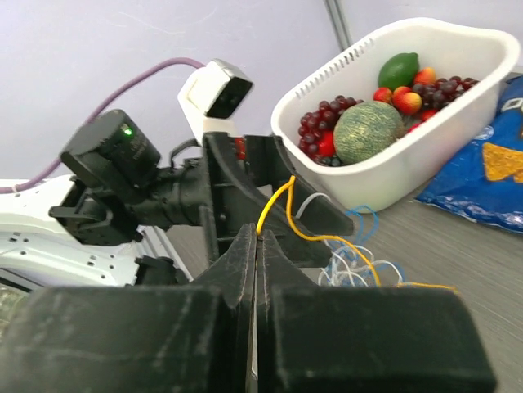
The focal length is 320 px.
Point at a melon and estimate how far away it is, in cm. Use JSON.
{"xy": [369, 126], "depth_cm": 51.1}
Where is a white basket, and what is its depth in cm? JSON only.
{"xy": [484, 55], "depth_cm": 49.2}
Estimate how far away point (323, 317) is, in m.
0.033
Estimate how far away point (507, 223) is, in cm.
40.8
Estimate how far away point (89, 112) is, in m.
0.656
